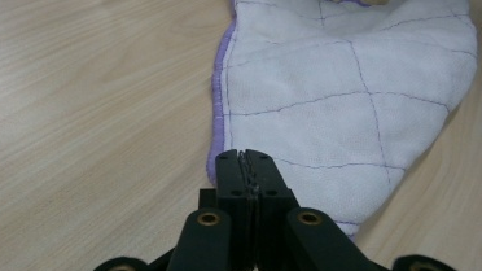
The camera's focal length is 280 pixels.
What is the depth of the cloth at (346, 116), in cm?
17.6
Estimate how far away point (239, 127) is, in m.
0.168
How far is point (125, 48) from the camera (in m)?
0.210
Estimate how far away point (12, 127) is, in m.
0.156
